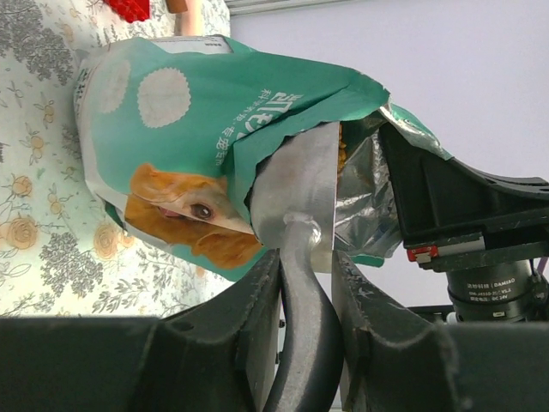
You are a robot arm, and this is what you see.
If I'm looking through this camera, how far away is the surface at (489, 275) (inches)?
Around 9.1 inches.
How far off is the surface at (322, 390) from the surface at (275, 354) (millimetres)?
Best guess: 36 millimetres.
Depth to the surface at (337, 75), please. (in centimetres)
Close to 18.0 centimetres.
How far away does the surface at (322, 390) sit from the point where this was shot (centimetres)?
Close to 8.6 centimetres.
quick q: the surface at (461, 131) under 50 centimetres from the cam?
no
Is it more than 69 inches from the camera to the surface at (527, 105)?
no
